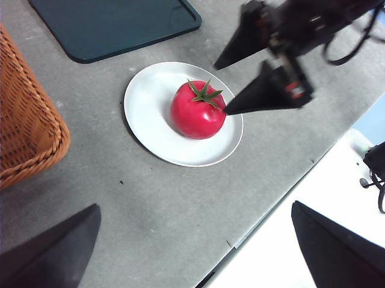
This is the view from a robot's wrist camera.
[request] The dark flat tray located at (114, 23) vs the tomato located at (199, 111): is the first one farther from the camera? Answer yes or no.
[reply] yes
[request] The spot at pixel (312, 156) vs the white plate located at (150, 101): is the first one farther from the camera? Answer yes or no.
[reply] yes
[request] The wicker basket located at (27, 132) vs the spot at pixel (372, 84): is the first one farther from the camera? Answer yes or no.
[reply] no
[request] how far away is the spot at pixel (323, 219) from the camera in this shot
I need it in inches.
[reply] 4.0 inches.
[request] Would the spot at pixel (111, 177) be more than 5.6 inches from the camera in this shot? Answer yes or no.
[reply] yes
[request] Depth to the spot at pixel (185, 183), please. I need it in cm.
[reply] Close to 37.7 centimeters.
